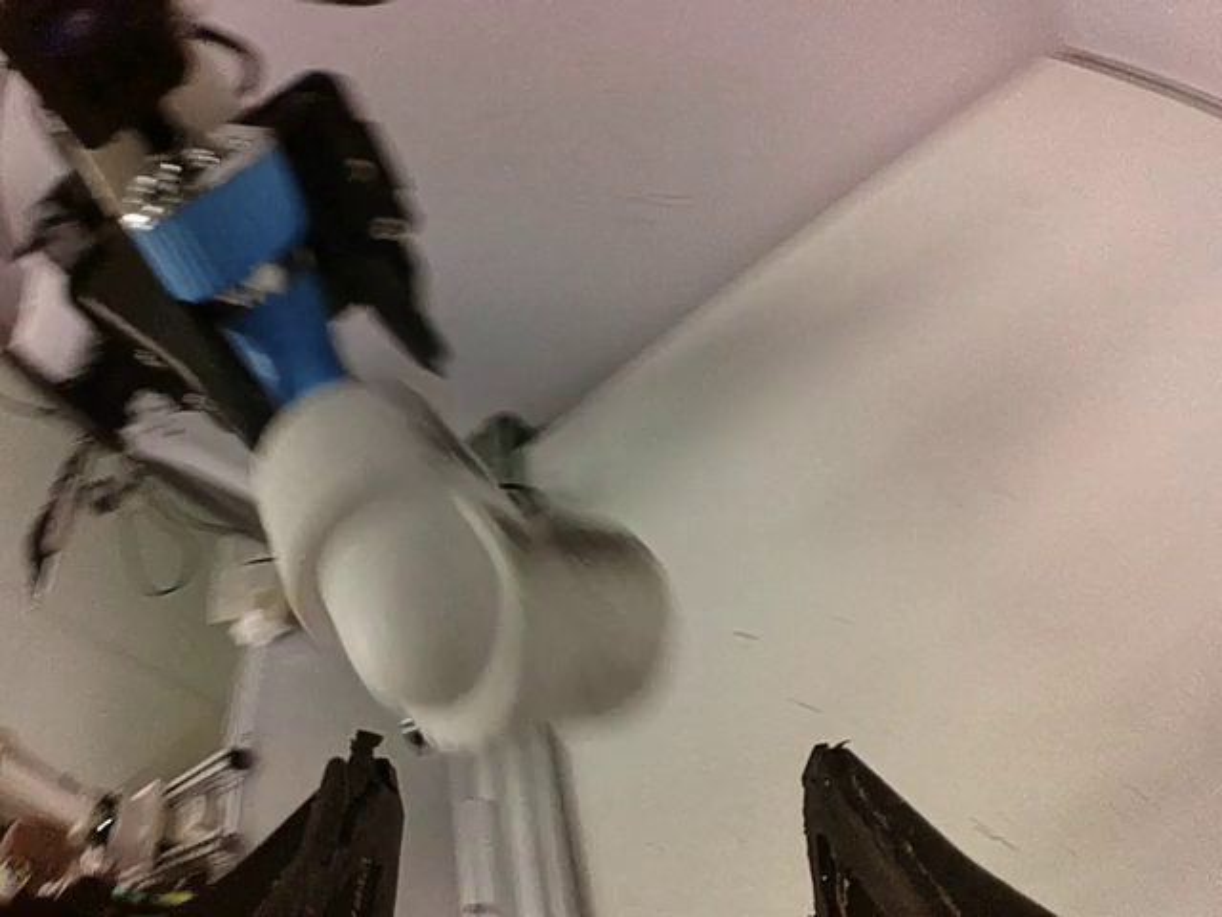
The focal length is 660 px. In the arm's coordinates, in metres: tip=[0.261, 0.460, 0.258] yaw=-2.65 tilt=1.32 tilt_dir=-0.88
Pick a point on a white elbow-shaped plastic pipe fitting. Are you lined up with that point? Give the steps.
White elbow-shaped plastic pipe fitting: pixel (459, 593)
Where the gripper would land if lowered vertically: (611, 789)
Error right in the picture ≈ 0.006 m (measured in the arm's xy plane; from this camera angle, the point appears left of the landing spot)
Error up in the picture ≈ 0.014 m
Picture right, in the arm's axes = (cos(yaw), sin(yaw)) = (cos(-2.65), sin(-2.65)) = (-0.882, -0.472)
Picture up, in the arm's axes = (-sin(yaw), cos(yaw)) = (0.472, -0.882)
Move = error right · picture right + error up · picture up = 0.006 · (-0.882, -0.472) + 0.014 · (0.472, -0.882) = (0.001, -0.015) m
Target = tip + move = (0.261, 0.460) + (0.001, -0.015) = (0.262, 0.445) m
Distance to move = √(0.001² + (-0.015)²) = 0.015 m
Lined up (within 0.02 m)? 0.015 < 0.02, so yes
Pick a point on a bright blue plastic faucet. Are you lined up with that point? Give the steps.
Bright blue plastic faucet: pixel (239, 249)
Where the gripper would land if lowered vertically: (611, 789)
Error right in the picture ≈ -0.032 m
Error up in the picture ≈ 0.086 m
Picture right, in the arm's axes = (cos(yaw), sin(yaw)) = (cos(-2.65), sin(-2.65)) = (-0.882, -0.472)
Picture up, in the arm's axes = (-sin(yaw), cos(yaw)) = (0.472, -0.882)
Move = error right · picture right + error up · picture up = -0.032 · (-0.882, -0.472) + 0.086 · (0.472, -0.882) = (0.069, -0.061) m
Target = tip + move = (0.261, 0.460) + (0.069, -0.061) = (0.330, 0.399) m
Distance to move = √(0.069² + (-0.061)²) = 0.092 m
Lined up (within 0.02 m)? 0.092 ≥ 0.02, so no
